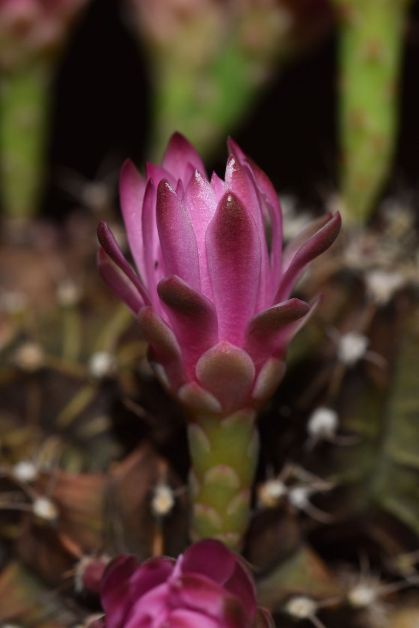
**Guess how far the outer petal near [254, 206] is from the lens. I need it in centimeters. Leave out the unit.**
11

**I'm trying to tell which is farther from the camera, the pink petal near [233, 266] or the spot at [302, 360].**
spot at [302, 360]

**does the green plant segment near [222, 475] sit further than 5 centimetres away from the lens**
yes

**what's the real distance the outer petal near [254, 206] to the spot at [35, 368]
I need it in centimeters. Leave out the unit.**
5

